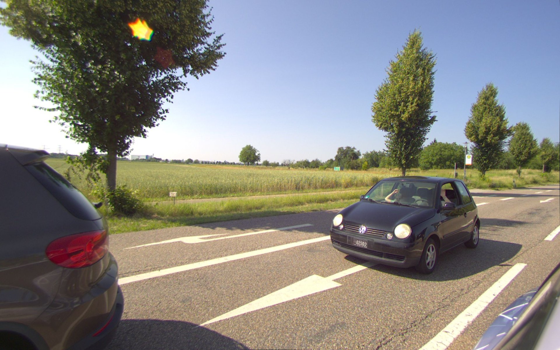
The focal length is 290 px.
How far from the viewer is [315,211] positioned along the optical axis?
10849mm

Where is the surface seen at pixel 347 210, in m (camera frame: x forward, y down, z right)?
(5.08, 0.65, 1.25)

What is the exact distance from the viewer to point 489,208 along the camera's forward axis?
12475 millimetres

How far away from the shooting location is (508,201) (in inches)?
596

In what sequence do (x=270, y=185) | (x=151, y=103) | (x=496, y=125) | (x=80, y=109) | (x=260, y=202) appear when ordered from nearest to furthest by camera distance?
(x=80, y=109), (x=151, y=103), (x=260, y=202), (x=270, y=185), (x=496, y=125)

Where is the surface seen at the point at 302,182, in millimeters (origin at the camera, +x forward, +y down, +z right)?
(22093, 812, 1992)

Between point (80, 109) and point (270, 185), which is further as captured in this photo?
point (270, 185)

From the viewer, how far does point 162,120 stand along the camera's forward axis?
9.14m

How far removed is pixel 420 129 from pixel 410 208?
1765cm

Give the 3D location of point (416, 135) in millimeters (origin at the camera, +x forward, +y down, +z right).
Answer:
(20057, -2393, 9679)

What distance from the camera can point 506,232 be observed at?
7.41m

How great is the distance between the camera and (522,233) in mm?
7331

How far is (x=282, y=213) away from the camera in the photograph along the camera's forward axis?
1021 cm

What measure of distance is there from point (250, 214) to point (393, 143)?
15.1 meters

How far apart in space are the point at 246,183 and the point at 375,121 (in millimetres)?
11012

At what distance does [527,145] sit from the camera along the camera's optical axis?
46.0m

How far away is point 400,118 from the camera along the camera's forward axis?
787 inches

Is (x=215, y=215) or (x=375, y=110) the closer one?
(x=215, y=215)

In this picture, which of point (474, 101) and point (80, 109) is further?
point (474, 101)

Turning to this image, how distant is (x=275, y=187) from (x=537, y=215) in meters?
13.5

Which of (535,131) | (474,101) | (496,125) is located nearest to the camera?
(496,125)

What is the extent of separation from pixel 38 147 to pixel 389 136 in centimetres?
2141

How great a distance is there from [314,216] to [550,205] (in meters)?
12.3
